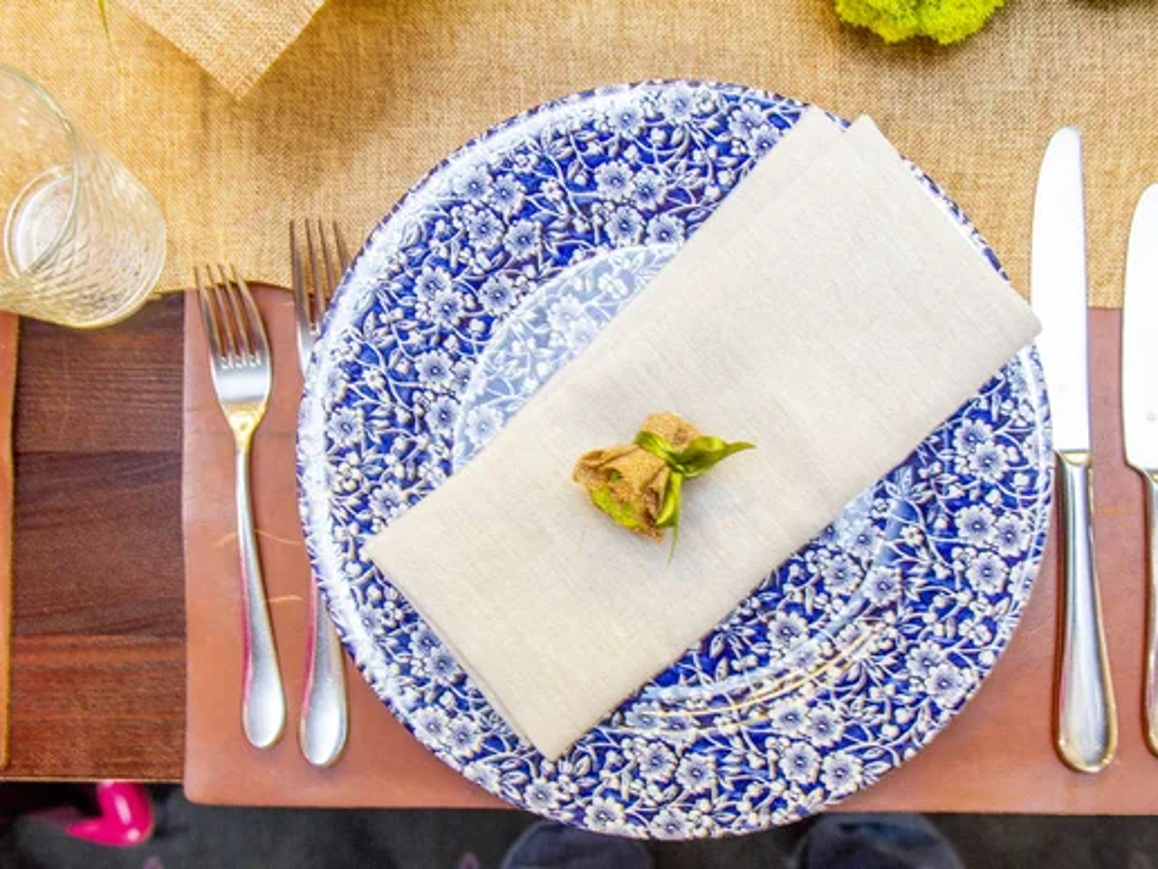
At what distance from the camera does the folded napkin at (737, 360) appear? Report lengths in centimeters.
approx. 52.2 centimeters

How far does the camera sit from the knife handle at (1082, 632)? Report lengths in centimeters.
approx. 59.0 centimeters

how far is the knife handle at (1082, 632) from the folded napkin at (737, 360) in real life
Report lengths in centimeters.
approx. 18.5 centimeters

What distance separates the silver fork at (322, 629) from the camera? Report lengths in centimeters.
approx. 59.4 centimeters

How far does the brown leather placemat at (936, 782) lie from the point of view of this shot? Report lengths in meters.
approx. 0.598 meters

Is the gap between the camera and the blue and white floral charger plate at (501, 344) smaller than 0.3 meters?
no

